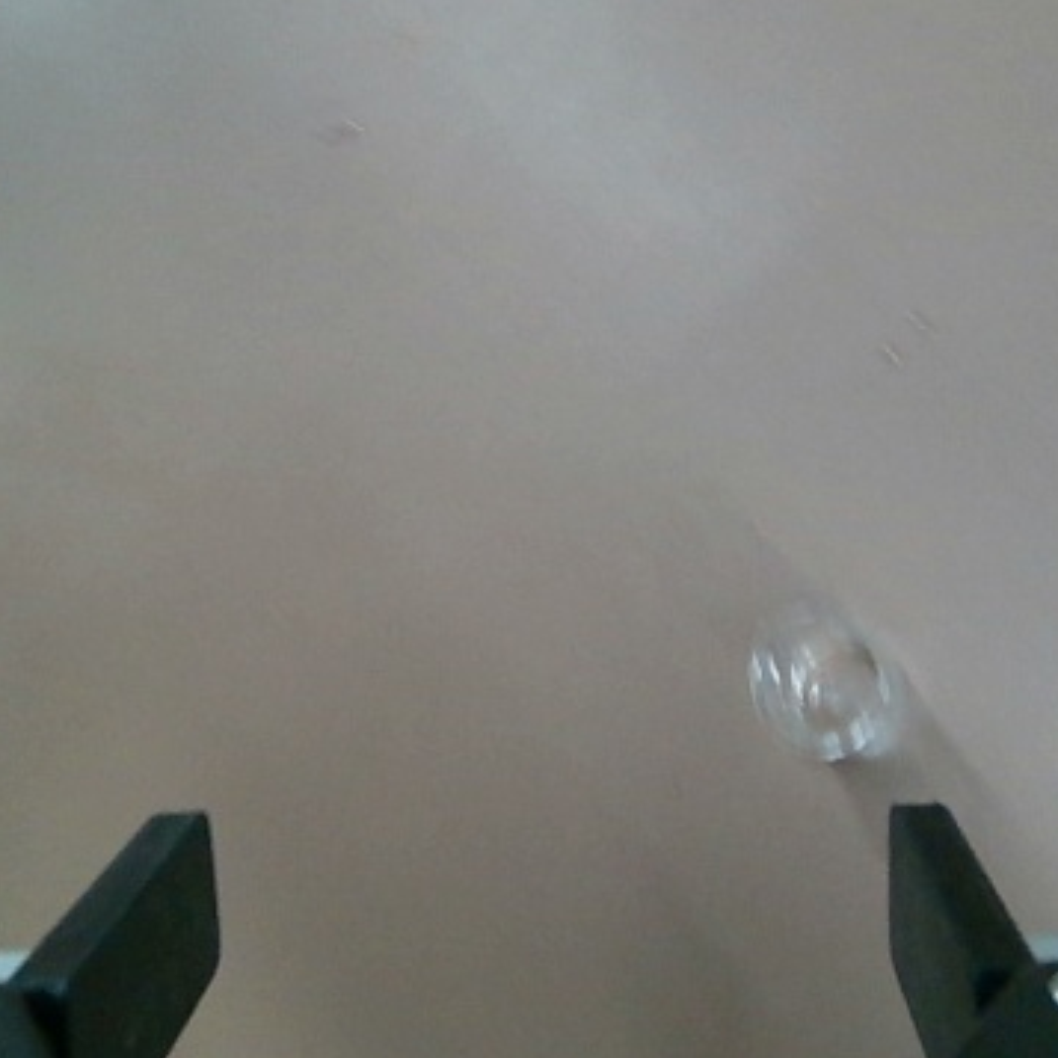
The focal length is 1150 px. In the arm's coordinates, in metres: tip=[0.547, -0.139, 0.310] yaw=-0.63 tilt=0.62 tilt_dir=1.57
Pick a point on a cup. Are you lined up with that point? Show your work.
Cup: pixel (828, 686)
Going straight down, the gripper lands at: (924, 834)
Error right in the image ≈ -0.032 m
Error up in the image ≈ 0.058 m
Image right, in the arm's axes = (cos(yaw), sin(yaw)) = (cos(-0.63), sin(-0.63)) = (0.808, -0.589)
Image up, in the arm's axes = (-sin(yaw), cos(yaw)) = (0.589, 0.808)
Move = error right × image right + error up × image up = -0.032 × (0.808, -0.589) + 0.058 × (0.589, 0.808) = (0.008, 0.066) m
Target = tip + move = (0.547, -0.139) + (0.008, 0.066) = (0.555, -0.073) m
Length of the move = √(0.008² + 0.066²) = 0.066 m
Lined up (within 0.02 m)? 0.066 ≥ 0.02, so no
